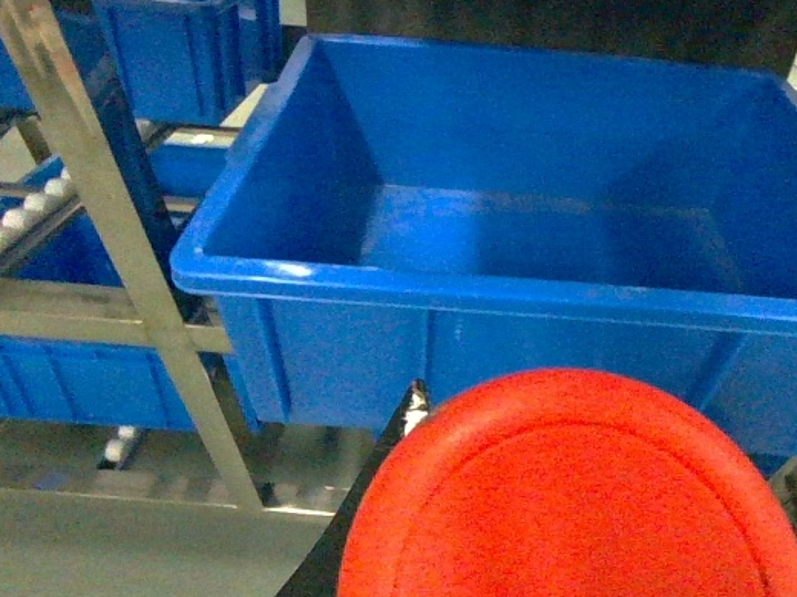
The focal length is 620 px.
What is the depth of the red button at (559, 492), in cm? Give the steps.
Actual span ≈ 4.4 cm
Opposite edges: (365, 492), (771, 492)
Span in the image = 771 - 365 = 406 px
Depth = focal length · actual span / span in the image = 620 · 4.4 / 406 = 6.7 cm
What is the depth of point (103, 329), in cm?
52.9
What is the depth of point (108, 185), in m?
0.411
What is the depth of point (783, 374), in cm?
37.1
